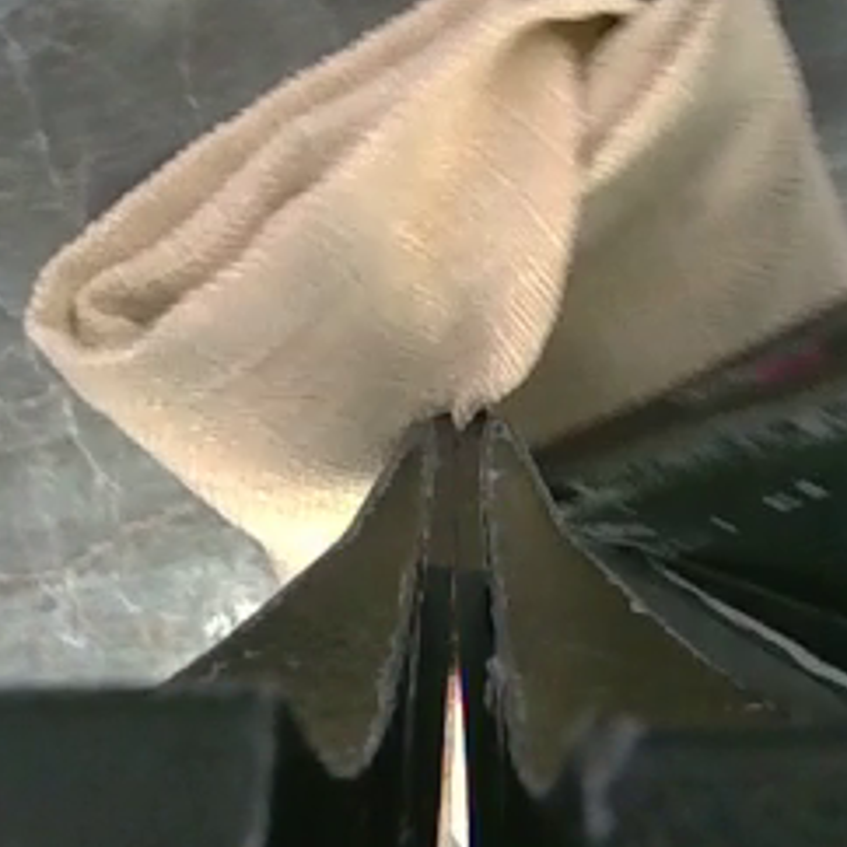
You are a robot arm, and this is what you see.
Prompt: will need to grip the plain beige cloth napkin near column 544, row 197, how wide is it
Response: The plain beige cloth napkin near column 544, row 197: about 4.7 centimeters.

